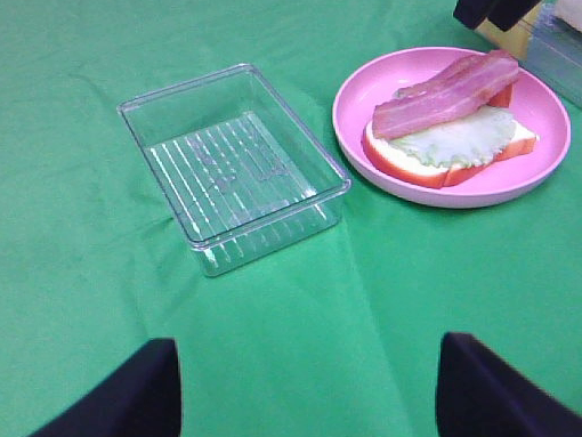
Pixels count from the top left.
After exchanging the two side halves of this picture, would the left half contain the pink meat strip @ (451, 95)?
yes
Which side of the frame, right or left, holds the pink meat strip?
right
